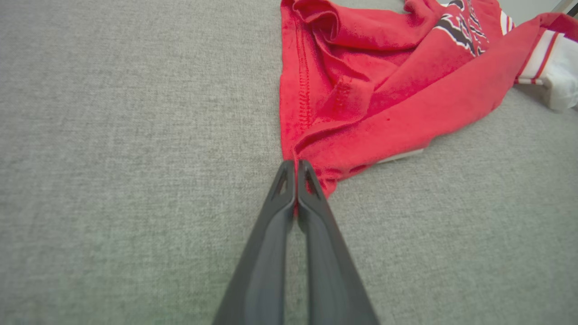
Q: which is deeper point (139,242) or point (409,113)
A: point (409,113)
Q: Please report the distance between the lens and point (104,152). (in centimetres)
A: 9.5 cm
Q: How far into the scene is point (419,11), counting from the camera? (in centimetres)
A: 22.1 cm
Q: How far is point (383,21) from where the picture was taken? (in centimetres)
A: 20.9 cm
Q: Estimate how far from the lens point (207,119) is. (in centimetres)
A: 11.4 cm
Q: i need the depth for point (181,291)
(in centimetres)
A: 7.8 cm
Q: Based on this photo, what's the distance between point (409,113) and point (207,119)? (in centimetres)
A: 12.3 cm
